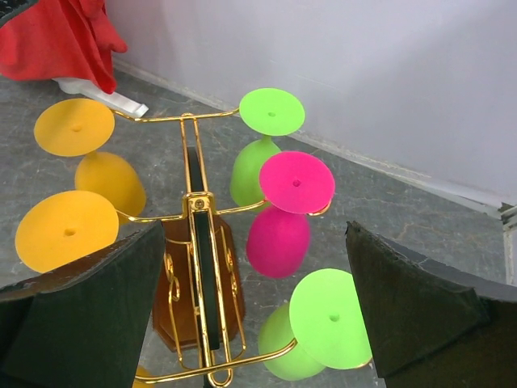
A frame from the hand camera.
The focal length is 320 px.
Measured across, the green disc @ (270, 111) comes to 0.075 m.
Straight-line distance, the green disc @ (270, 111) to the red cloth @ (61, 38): 0.397 m.
